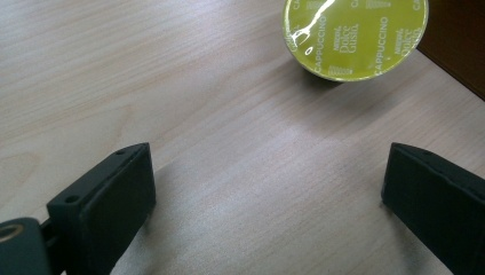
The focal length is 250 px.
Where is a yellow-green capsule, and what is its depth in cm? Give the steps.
Location: (356, 34)
Edges: (286, 41), (419, 41)
Apparent span = 419 - 286 = 133 px
True span: about 5.0 cm
Distance = focal length * true span / apparent span = 250 * 5.0 / 133 = 9.4 cm
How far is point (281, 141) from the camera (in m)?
0.12
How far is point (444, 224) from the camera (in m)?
0.07
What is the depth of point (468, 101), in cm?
12.7
